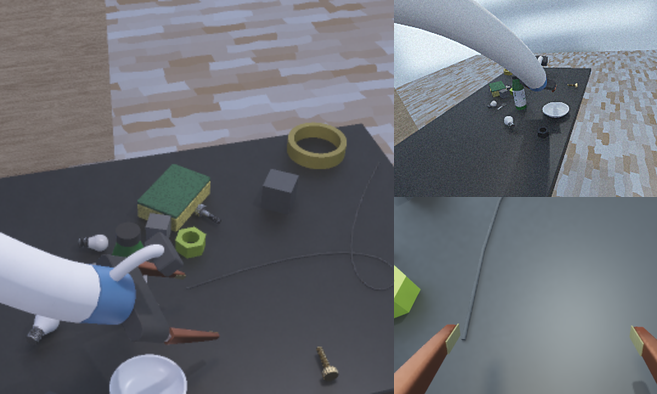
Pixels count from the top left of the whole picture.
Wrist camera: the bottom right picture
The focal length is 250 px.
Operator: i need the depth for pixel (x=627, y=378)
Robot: Roughly 15.1 centimeters
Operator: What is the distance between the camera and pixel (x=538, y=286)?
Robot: Roughly 20.0 centimeters
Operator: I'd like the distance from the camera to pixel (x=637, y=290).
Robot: Roughly 17.9 centimeters
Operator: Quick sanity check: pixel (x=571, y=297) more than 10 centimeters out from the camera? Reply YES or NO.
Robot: YES
